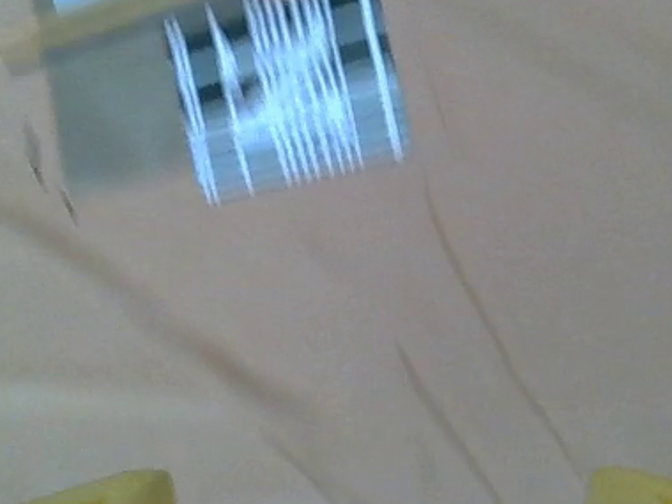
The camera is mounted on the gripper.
Distance of point (124,497) from camera < 7 in? Yes.
Distance of point (550,421) from camera < 3 in? No.
Distance of point (213,338) from camera < 20 in? Yes.
Distance of point (649,457) from camera < 15 in? Yes.
Distance of point (38,89) from camera < 20 in? Yes.
